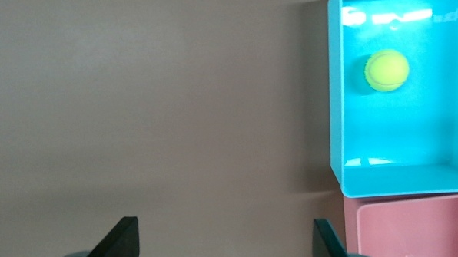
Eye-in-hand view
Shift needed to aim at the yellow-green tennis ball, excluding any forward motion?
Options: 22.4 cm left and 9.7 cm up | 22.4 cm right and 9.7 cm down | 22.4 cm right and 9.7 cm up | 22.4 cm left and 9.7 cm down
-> 22.4 cm right and 9.7 cm up
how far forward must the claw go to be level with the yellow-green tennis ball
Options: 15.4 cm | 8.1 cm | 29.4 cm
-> 29.4 cm
